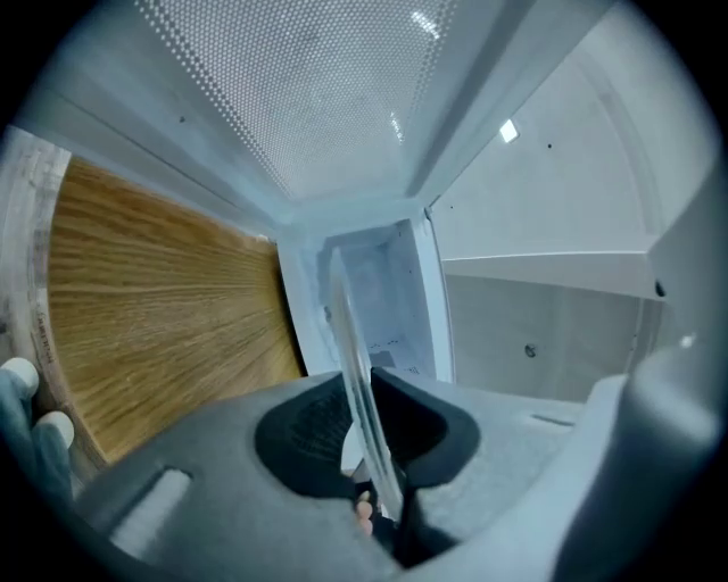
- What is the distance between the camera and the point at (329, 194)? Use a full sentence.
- Measured from the camera, the point at (329, 194) is 16.1 cm away.
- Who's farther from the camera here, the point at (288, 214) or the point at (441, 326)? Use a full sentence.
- Comparing how far the point at (288, 214) and the point at (441, 326) are from the camera, the farther is the point at (441, 326).
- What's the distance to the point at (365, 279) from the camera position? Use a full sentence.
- From the lens, the point at (365, 279) is about 49.0 cm away.
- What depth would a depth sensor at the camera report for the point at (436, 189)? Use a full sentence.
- The camera's distance to the point at (436, 189) comes out to 17.2 cm.
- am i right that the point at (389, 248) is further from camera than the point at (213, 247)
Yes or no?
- Yes.
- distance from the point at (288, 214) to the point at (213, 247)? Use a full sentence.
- As the crow flies, the point at (288, 214) to the point at (213, 247) is 8.4 cm.
